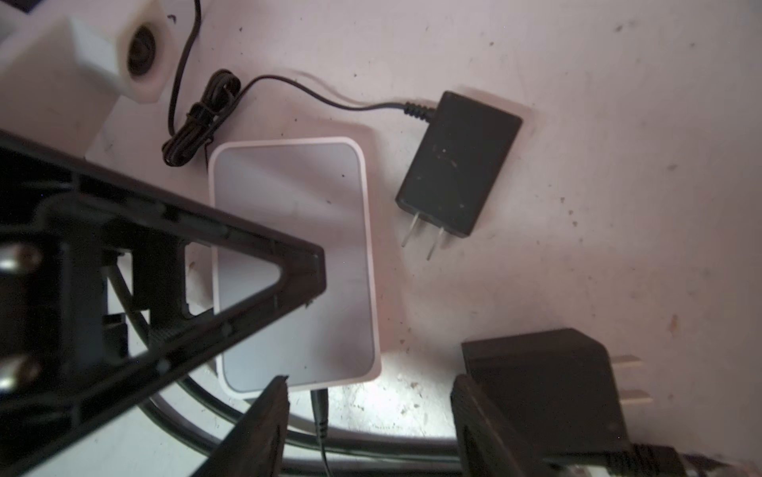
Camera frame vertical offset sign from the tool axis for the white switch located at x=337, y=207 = up
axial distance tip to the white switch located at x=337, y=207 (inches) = 2.3
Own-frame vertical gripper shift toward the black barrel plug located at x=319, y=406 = down
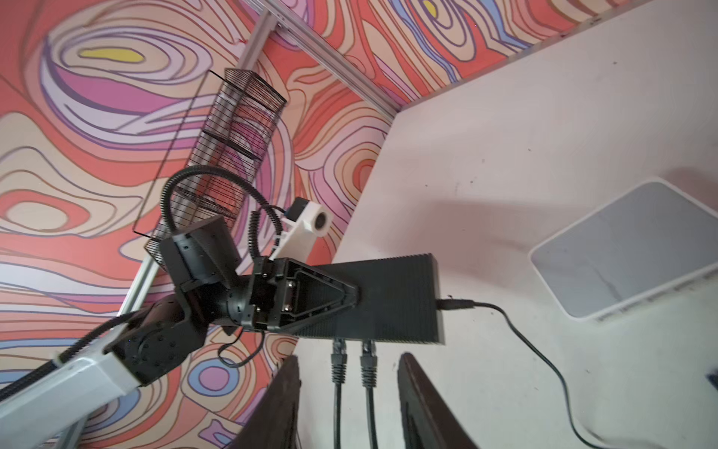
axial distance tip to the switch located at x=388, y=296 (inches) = 4.1
